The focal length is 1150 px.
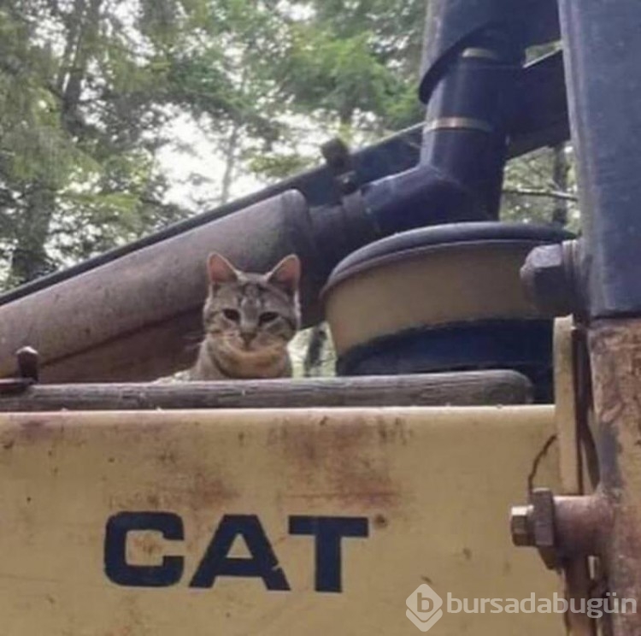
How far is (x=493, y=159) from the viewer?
2363mm

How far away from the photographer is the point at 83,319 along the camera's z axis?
2.46 meters

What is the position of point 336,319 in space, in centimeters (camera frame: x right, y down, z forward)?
(3, 0, 194)

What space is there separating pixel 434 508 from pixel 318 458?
5.4 inches

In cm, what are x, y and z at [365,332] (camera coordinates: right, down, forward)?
(7, 2, 181)

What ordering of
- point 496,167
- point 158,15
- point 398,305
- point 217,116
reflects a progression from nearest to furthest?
point 398,305
point 496,167
point 158,15
point 217,116

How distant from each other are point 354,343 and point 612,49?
1004mm

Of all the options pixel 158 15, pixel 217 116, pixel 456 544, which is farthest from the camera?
pixel 217 116

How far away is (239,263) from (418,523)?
157cm

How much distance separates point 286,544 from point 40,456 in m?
0.32

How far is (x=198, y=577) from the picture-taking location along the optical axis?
1224 mm

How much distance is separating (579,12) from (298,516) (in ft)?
1.89

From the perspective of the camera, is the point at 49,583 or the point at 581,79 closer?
the point at 581,79

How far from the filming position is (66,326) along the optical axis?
2471 millimetres

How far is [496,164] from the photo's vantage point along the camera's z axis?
7.81 feet

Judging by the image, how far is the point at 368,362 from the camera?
5.89 ft

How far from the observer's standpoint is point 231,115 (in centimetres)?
1238

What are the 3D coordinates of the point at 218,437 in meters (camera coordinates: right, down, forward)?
(-0.11, 0.13, 1.25)

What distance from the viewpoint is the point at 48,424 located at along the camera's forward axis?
1326mm

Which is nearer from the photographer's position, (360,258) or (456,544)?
(456,544)

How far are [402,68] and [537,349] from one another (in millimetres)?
8702

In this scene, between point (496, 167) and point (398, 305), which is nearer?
point (398, 305)

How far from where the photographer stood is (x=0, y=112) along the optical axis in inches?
288
